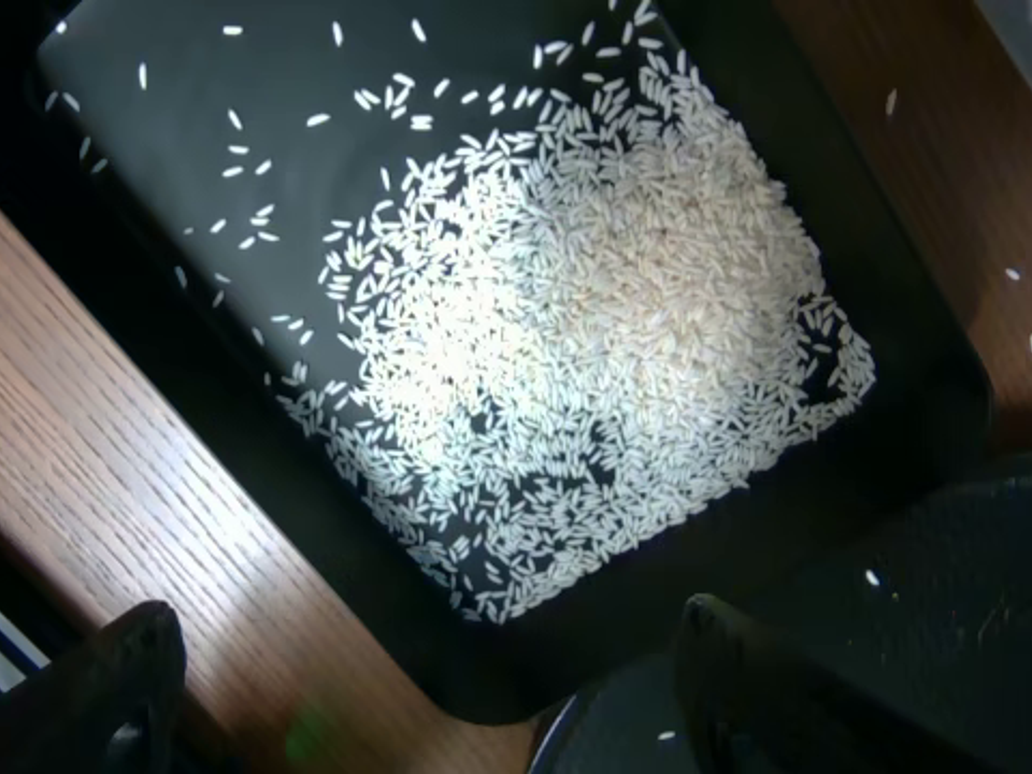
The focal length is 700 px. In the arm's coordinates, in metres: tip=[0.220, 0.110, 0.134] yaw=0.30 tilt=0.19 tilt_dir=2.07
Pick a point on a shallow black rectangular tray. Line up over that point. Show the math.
Shallow black rectangular tray: pixel (493, 669)
Going straight down, the gripper lands at: (439, 375)
Offset right in the picture ≈ 0.021 m
Offset up in the picture ≈ -0.104 m
Picture right, in the arm's axes = (cos(yaw), sin(yaw)) = (cos(0.30), sin(0.30)) = (0.955, 0.296)
Picture up, in the arm's axes = (-sin(yaw), cos(yaw)) = (-0.296, 0.955)
Move = offset right × picture right + offset up × picture up = 0.021 × (0.955, 0.296) + (-0.104) × (-0.296, 0.955) = (0.051, -0.093) m
New position = tip + move = (0.220, 0.110) + (0.051, -0.093) = (0.271, 0.017) m
Distance to move = √(0.051² + (-0.093)²) = 0.106 m
Lined up already (within 0.02 m)? 0.106 ≥ 0.02, so no
